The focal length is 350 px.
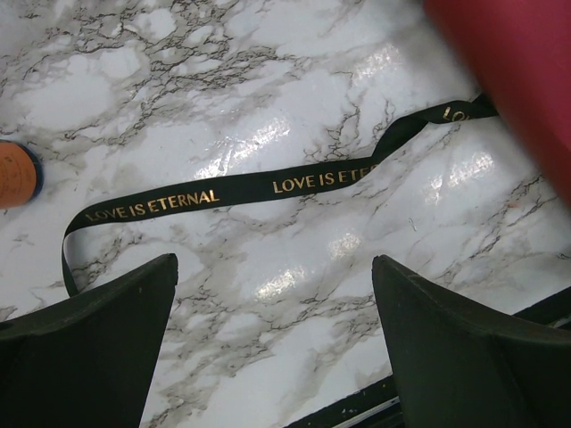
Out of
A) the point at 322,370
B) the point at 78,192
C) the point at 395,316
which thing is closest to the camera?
the point at 395,316

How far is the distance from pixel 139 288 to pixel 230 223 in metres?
0.19

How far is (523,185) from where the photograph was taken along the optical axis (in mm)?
285

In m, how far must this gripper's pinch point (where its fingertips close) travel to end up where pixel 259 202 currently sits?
0.15

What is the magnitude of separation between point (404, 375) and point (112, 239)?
0.27 metres

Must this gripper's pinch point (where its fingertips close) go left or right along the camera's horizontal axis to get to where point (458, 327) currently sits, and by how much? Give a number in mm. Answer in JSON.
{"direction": "right", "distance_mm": 44}

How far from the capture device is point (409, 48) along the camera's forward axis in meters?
0.27

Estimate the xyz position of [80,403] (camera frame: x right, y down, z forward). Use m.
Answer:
(-0.049, 0.044, 0.081)

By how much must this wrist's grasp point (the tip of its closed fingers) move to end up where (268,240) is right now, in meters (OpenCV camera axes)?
(-0.010, 0.000, 0.150)

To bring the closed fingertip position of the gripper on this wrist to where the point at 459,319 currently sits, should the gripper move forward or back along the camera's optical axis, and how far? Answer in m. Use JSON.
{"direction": "back", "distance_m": 0.070}

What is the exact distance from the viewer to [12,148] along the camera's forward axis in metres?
0.27

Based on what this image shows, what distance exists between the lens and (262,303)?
0.31 m

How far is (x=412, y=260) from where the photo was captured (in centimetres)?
30.0

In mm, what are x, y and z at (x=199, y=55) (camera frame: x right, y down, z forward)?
(-70, -128, 274)

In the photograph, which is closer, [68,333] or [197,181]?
[68,333]

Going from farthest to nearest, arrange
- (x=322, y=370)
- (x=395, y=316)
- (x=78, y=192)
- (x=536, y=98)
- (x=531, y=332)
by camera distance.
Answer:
1. (x=322, y=370)
2. (x=78, y=192)
3. (x=536, y=98)
4. (x=395, y=316)
5. (x=531, y=332)

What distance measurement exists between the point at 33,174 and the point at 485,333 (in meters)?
0.33

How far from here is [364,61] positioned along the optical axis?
271 mm

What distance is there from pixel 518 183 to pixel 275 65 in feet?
0.72

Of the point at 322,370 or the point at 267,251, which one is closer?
the point at 267,251

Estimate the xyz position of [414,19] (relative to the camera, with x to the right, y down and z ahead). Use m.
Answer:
(0.097, -0.152, 0.264)

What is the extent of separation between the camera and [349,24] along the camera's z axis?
0.874ft

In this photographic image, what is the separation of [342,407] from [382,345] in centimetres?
7.4

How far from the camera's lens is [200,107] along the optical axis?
0.922 feet

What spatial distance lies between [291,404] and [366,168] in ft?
0.76

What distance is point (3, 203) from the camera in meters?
0.26
